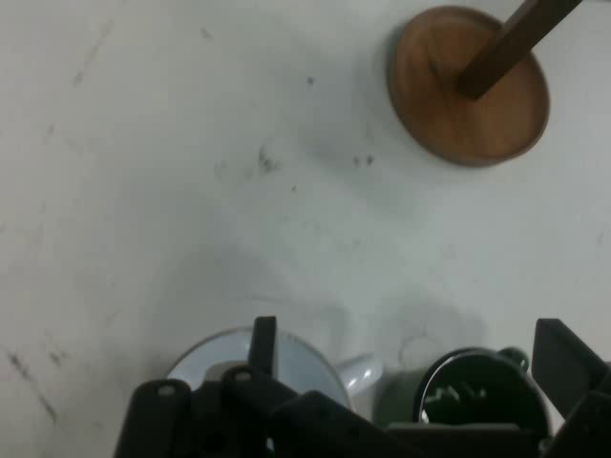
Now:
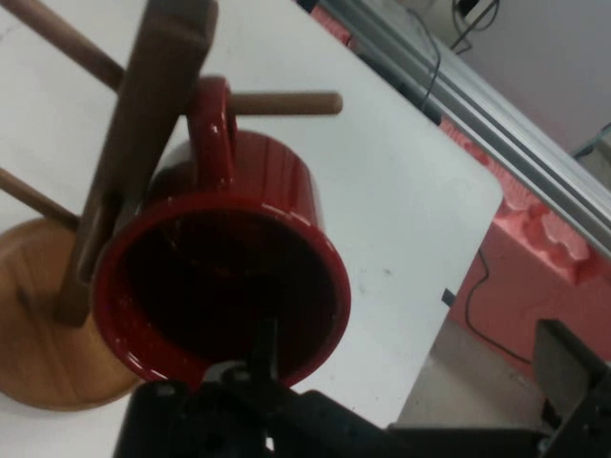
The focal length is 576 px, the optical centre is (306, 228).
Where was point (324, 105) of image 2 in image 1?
out of view
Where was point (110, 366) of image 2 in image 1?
[497, 136]
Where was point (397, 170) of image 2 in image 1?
out of view
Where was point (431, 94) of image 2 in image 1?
out of view
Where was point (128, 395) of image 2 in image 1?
[506, 165]
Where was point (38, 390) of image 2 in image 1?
[447, 141]
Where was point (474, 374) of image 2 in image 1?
out of view
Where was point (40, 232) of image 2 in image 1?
[443, 20]
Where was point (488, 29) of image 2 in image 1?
out of view
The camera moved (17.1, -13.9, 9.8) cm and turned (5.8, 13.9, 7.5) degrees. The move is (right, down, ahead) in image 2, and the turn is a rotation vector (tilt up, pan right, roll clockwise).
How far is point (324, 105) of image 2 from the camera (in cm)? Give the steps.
In image 1: out of view, so can't triangulate
Depth by eye ≈ 22.1 cm
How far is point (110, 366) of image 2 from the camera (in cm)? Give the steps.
In image 1: (497, 136)
Lens distortion: small
Corrected for the turn = (497, 136) rotated by (-5.8, -13.9, -7.5) degrees = (341, 184)
Parallax in x = 341 − 110 = 231 px
Pixels from centre = 341 − 306 = 35 px
Depth = (focal length × move right − pixels from centre × move ahead) / parallax = (576 × 17.1 − 35 × 9.8) / 231 = (9849.6 − 343) / 231 = 9506.6 / 231 = 41.2 cm
